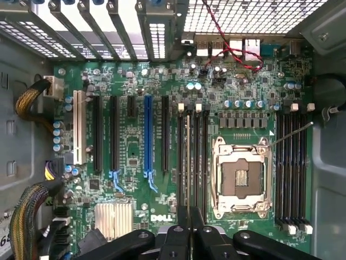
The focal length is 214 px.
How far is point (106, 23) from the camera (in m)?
0.17
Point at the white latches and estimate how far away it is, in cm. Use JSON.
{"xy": [198, 107], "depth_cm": 24.8}
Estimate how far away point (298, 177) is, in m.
0.27
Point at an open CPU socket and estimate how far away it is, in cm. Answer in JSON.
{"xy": [240, 179], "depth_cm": 26.9}
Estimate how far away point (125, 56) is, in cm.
25.1
